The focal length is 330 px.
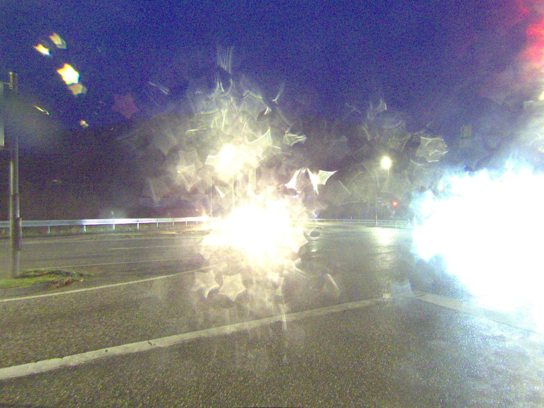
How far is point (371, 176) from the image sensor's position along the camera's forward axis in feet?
114

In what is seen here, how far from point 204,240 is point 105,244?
3514 millimetres

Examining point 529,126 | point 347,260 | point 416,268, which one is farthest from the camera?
point 529,126

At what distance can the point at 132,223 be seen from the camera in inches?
944

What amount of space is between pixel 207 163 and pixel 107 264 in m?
12.1

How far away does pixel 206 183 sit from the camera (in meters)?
19.5

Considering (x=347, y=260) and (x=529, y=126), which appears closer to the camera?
(x=347, y=260)

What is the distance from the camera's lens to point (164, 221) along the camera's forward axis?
31.0 m

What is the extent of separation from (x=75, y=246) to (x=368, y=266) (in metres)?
9.33

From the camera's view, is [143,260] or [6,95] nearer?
[6,95]

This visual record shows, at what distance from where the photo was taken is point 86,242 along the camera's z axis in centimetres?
1182

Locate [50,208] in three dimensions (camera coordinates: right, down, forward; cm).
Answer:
(-1598, 30, 2395)

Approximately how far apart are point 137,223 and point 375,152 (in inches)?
940

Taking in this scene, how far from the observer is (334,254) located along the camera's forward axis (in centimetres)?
987

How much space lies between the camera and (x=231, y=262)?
844 centimetres

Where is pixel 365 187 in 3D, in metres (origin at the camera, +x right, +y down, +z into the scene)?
(9.75, -1.61, 35.16)

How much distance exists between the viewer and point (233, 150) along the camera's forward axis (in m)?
19.7

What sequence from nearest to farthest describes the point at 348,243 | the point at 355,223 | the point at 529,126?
the point at 348,243
the point at 529,126
the point at 355,223

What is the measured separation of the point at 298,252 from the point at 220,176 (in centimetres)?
1062

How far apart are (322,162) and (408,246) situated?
13736 mm

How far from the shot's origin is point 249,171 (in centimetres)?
1905

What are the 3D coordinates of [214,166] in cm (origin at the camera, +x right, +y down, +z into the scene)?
(-339, -208, 1948)

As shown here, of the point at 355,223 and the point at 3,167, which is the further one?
the point at 355,223
